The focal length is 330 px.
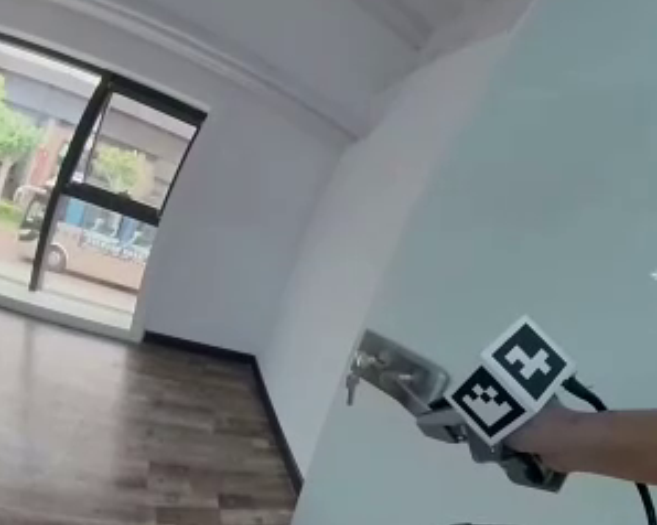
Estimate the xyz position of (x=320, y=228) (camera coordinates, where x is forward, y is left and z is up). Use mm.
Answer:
(2627, 58, 249)

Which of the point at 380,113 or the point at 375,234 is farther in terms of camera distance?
the point at 380,113

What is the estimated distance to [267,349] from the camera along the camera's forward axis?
2.717 metres

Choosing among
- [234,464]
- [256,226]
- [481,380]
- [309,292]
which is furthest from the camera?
[256,226]

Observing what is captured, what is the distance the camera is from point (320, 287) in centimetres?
214.6

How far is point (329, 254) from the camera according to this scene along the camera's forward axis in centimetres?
223.0

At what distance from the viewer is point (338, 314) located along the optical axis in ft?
5.845

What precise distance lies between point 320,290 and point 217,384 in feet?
3.440

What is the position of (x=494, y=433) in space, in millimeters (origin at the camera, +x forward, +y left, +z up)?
(220, -127, -136)

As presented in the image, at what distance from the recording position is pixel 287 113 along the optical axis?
277.7 cm

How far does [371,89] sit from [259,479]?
2.841 m

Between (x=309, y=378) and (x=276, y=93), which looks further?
(x=276, y=93)

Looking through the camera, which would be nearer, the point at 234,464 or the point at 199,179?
the point at 234,464

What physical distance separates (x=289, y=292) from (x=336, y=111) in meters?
1.425

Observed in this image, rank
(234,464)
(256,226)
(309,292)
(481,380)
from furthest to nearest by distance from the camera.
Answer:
(256,226) > (309,292) > (234,464) > (481,380)

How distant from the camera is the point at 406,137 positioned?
1.993 m

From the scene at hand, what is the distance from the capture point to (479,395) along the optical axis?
0.748ft

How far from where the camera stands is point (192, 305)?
9.011 feet

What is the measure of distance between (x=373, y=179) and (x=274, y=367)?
4.669 ft

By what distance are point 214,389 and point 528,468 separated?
2.405 meters

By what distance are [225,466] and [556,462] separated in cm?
174.4

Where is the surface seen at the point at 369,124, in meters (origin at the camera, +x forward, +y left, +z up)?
(2.749, -0.268, 1.098)

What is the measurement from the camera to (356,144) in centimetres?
279.9
